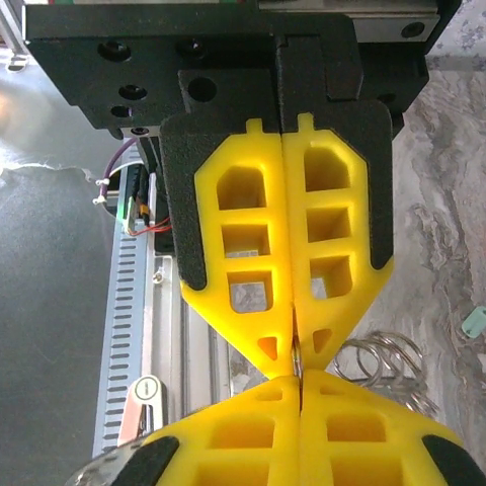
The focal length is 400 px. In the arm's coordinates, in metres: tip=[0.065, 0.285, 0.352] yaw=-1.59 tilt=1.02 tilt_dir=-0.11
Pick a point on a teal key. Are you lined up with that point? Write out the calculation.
Teal key: at (479, 319)
Spot straight below the gripper: (254, 470)
Gap right in the picture ~ 0.265 m
Gap up in the picture ~ 0.155 m
Picture right, in the arm's axes = (cos(yaw), sin(yaw)) = (cos(-1.59), sin(-1.59)) = (-0.019, -1.000)
Picture up, in the arm's axes = (-sin(yaw), cos(yaw)) = (1.000, -0.019)
Move = gap right * picture right + gap up * picture up = 0.265 * (-0.019, -1.000) + 0.155 * (1.000, -0.019) = (0.150, -0.268) m
Target = tip + move = (0.065, 0.285) + (0.150, -0.268) = (0.215, 0.017) m
Length of the move = sqrt(0.150**2 + (-0.268)**2) = 0.307 m
Lined up (within 0.02 m)? 0.307 >= 0.02, so no
